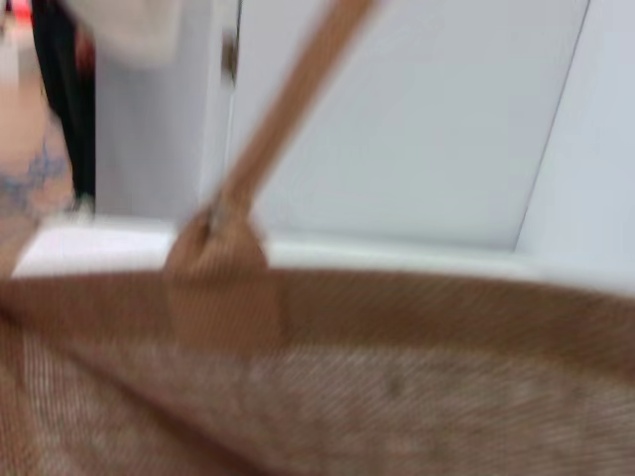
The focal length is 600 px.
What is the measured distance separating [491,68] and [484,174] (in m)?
0.127

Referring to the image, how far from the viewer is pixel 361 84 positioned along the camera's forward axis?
0.675 m

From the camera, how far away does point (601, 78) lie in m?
0.643

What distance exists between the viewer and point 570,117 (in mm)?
692

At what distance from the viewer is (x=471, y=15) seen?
0.665 meters

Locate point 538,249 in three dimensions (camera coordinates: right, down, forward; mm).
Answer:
(259, 13, 730)

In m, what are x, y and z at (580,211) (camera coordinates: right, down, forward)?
(0.280, -0.030, 0.661)

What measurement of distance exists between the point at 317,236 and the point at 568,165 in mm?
297

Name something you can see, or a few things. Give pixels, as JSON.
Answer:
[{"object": "woven wall", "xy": [398, 387]}]

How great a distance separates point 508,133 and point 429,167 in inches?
4.07

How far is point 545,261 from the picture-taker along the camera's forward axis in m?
0.693

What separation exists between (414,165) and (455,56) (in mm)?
132

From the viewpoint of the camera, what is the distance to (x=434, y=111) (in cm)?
70.3

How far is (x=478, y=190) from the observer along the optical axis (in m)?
0.755

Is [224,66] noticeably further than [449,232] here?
No

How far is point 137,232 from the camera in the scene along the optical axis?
58.5 cm
